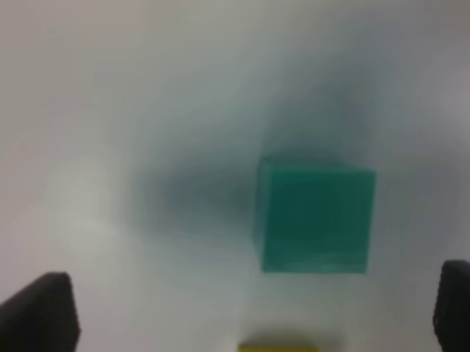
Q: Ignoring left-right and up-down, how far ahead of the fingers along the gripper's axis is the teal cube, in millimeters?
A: 45 mm
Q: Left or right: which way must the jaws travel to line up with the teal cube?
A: Right
